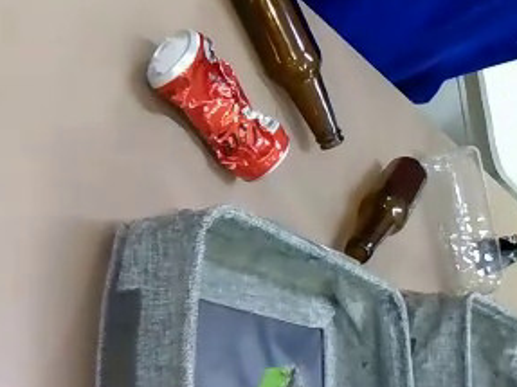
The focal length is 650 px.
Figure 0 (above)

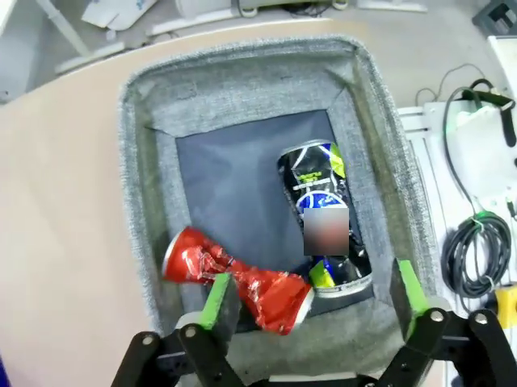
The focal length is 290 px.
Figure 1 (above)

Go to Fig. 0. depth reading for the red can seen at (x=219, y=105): 18.8in
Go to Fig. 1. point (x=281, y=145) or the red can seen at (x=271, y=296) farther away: point (x=281, y=145)
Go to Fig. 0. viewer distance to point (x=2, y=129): 14.5in
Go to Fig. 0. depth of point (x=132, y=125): 18.0in
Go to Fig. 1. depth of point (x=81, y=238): 11.2in
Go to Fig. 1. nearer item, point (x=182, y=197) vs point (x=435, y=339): point (x=435, y=339)
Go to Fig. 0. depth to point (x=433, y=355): 23.0in
